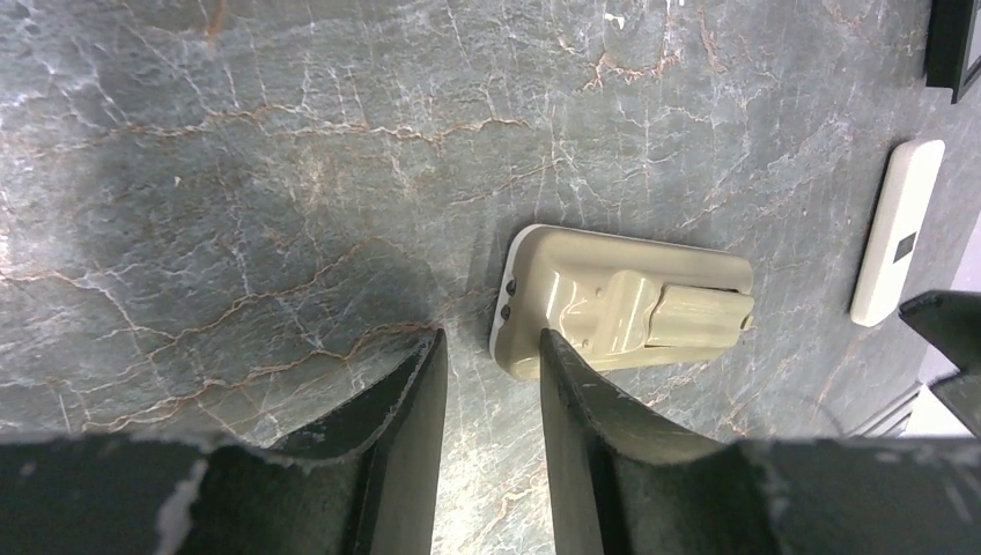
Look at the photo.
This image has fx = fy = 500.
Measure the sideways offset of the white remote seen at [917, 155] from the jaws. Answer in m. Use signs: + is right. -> 0.279
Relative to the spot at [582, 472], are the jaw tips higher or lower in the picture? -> higher
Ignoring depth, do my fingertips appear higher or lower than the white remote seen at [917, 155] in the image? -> lower
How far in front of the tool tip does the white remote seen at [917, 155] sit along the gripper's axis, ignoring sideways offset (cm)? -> 18.7
